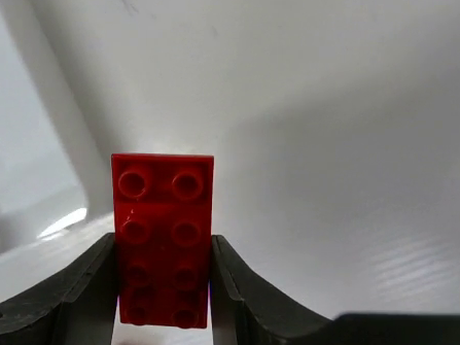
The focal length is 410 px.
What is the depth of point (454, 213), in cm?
21.3
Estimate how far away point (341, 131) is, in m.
0.219
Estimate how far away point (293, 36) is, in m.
0.217
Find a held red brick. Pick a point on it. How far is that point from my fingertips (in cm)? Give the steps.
Where the fingertips would meet: pixel (164, 243), depth ≈ 14.9 cm
Held red brick: pixel (163, 227), depth ≈ 13.2 cm
Ahead = object depth - fingertip depth = 13.2 - 14.9 = -1.7 cm
Right of the fingertips ≈ 0.0 cm
Down from the fingertips ≈ -0.8 cm
Total distance = sqrt(ahead^2 + right^2 + down^2) = sqrt((-1.7)^2 + 0.0^2 + (-0.8)^2) = 1.9 cm
